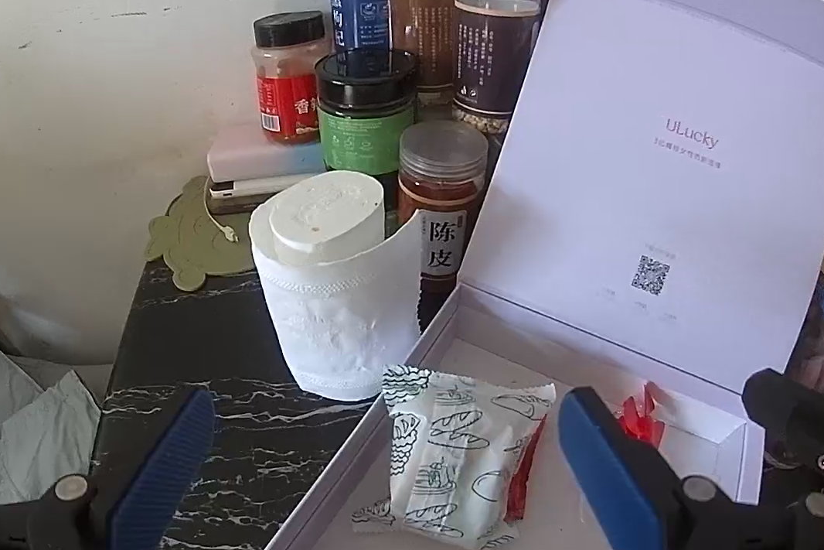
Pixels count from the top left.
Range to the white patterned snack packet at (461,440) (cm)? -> I'd estimate 22.5 centimeters.
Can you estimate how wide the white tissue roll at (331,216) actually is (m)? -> Probably around 0.058 meters.
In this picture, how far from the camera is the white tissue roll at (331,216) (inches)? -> It's 9.3 inches away.
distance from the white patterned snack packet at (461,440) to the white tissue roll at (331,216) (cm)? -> The distance is about 13.0 centimeters.
